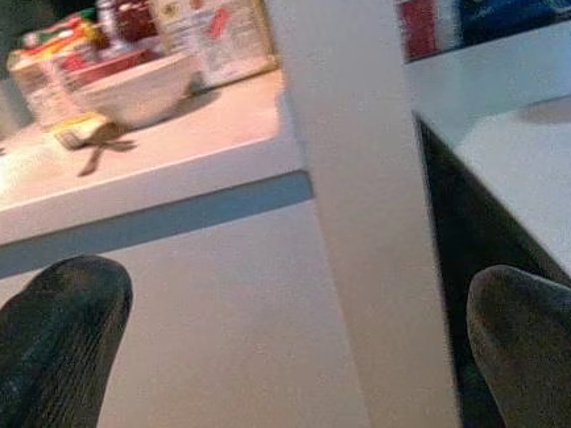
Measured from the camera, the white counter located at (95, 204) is 47.4 centimeters away.
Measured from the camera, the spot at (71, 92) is 87.1 centimeters away.
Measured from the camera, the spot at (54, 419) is 6.5 centimeters away.
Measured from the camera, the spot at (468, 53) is 87.9 centimeters away.
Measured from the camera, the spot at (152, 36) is 82.6 centimeters away.
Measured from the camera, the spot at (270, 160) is 44.8 centimeters away.
